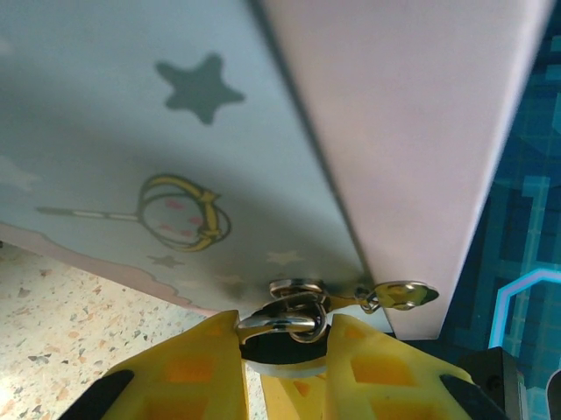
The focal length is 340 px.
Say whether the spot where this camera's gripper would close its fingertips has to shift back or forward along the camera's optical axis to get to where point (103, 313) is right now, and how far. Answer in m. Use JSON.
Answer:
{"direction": "forward", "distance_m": 0.028}

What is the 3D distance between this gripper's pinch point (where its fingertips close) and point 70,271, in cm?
7.1

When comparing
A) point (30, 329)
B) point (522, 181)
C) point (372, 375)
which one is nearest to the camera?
point (372, 375)

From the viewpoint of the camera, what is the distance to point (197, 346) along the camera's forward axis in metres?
0.07

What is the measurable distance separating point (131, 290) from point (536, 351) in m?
0.65

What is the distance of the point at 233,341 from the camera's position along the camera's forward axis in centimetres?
7.4

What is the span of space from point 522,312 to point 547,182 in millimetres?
214

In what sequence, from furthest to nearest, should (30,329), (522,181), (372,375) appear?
1. (522,181)
2. (30,329)
3. (372,375)

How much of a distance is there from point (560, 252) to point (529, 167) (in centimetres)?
14.0

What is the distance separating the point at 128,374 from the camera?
62 mm

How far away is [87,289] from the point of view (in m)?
0.11

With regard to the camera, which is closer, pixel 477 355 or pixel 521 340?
pixel 477 355

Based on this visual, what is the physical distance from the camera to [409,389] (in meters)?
0.06

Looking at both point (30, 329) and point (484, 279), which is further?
point (484, 279)

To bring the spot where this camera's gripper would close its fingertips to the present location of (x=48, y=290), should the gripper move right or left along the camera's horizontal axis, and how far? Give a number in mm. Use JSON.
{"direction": "left", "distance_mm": 72}

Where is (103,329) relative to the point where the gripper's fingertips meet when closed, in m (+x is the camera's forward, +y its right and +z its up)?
(0.029, -0.065, -0.009)

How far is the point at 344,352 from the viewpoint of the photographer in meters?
0.07

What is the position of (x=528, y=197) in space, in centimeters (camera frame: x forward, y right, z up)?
(54.3, 39.8, 2.0)

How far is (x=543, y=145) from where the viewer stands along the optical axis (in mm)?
531

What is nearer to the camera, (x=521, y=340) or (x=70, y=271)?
(x=70, y=271)

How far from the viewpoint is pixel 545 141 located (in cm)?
52.9

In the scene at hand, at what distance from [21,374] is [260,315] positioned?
77 mm

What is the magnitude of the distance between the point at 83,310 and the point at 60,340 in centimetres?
1.1

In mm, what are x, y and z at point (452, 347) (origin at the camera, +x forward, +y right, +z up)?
(602, 307, -246)

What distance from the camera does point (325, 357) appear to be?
7.0 cm

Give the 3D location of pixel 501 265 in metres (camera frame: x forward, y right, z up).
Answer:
(0.563, 0.369, -0.094)

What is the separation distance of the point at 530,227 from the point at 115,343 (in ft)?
2.05
